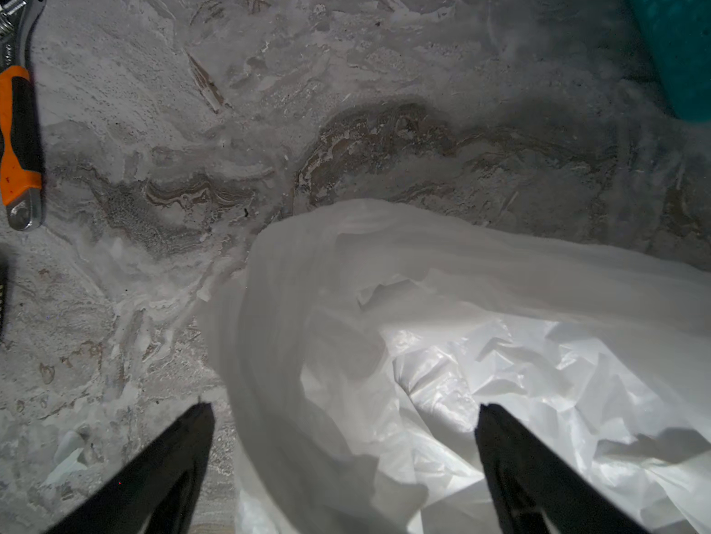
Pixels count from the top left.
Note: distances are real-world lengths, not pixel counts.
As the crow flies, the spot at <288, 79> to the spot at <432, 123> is 112 mm.
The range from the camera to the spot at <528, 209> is 213 mm.
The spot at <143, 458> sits 73 mm from the camera.
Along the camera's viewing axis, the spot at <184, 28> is 228 mm out.
